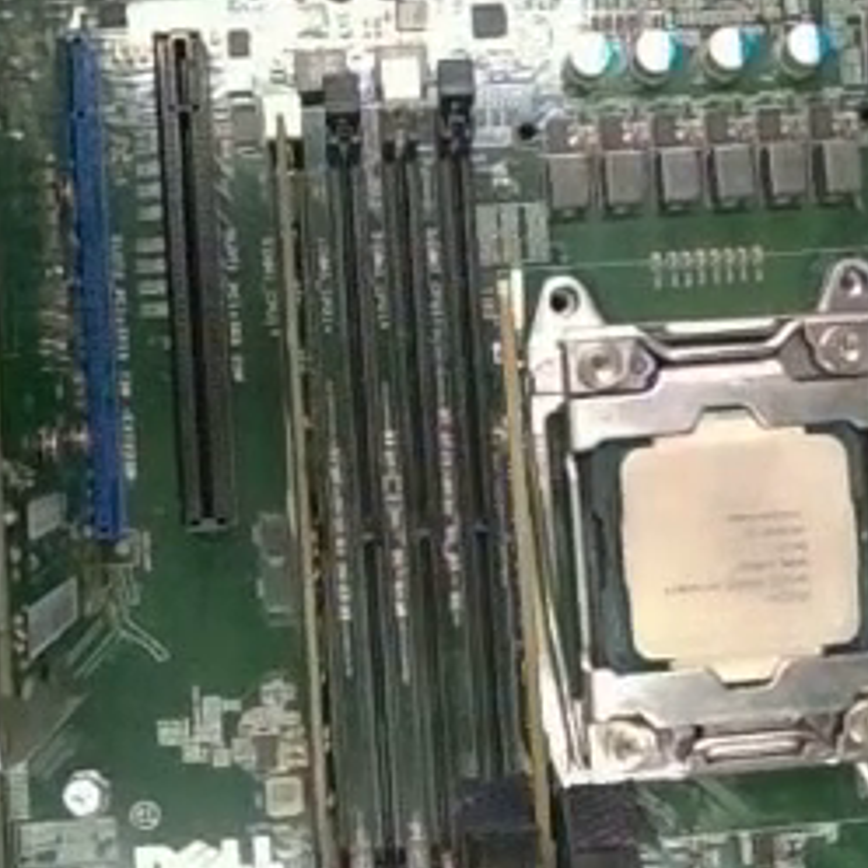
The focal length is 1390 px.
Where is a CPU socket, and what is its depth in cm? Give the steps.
Position in the image: (740, 575)
Edges: (730, 318), (753, 769)
Apparent size = sqrt((753 - 730)^2 + (769 - 318)^2) = 452 px
Real size: about 8.3 cm
Depth = focal length * real size / apparent size = 1390 * 8.3 / 452 = 25.5 cm
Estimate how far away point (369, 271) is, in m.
0.256
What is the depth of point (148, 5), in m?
0.258
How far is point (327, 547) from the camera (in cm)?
25.4
